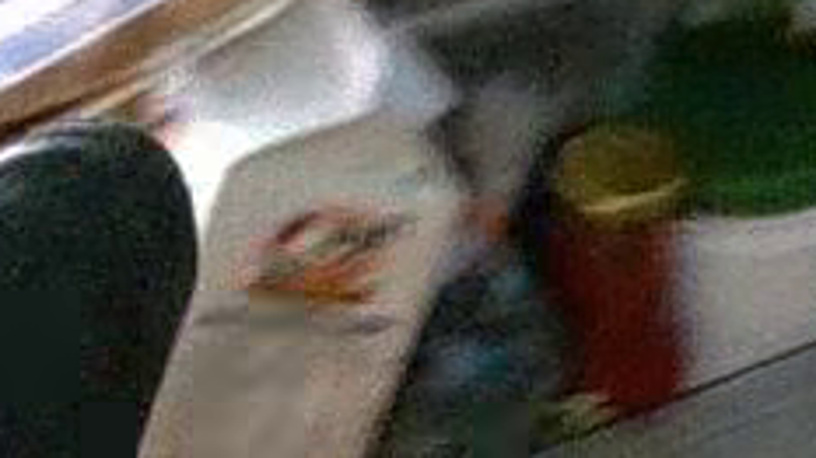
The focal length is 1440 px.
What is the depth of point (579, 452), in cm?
46.7
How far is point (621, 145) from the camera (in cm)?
44.4
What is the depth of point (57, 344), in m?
0.08
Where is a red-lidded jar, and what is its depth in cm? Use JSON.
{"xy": [618, 183], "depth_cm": 43.5}
